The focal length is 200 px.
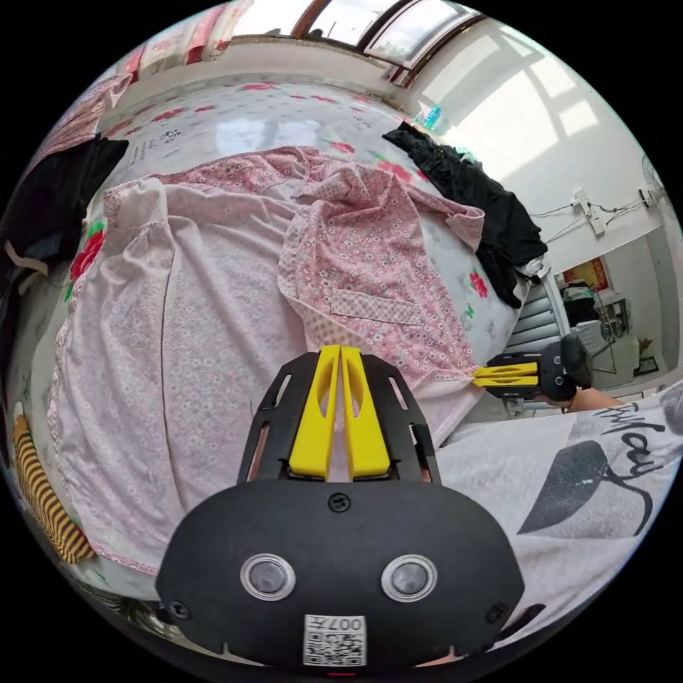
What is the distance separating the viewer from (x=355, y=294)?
0.29 meters

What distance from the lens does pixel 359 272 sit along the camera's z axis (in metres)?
0.30

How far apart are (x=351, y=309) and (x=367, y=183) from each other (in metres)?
0.26

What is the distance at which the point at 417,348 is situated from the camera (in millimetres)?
317

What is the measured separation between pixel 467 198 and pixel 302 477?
905mm

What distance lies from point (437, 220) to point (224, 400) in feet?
2.06

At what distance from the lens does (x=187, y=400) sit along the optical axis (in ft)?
0.61

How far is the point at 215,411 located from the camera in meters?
0.20

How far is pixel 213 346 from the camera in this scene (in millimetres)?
210

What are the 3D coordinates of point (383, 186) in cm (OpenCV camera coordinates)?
(7.5, -31.8, 31.2)

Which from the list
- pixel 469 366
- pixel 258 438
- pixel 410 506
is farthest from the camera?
pixel 469 366

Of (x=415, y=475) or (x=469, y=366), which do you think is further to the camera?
(x=469, y=366)

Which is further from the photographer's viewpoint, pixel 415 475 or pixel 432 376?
pixel 432 376

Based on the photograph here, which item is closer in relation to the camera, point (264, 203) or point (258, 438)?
point (258, 438)

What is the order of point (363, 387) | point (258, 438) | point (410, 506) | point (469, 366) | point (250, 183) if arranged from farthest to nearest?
point (469, 366) > point (250, 183) > point (363, 387) > point (258, 438) > point (410, 506)

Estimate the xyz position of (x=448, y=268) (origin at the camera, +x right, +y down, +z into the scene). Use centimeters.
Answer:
(24.8, -19.2, 42.2)

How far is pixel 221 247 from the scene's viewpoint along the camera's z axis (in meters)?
0.23

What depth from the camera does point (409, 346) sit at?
0.31m

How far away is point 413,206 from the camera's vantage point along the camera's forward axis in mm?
336

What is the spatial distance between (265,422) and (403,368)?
10.10 inches

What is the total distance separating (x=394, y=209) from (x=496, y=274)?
396 millimetres

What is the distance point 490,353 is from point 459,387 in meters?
0.18

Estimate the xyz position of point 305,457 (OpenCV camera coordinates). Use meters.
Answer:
(-0.014, 0.038, 0.063)
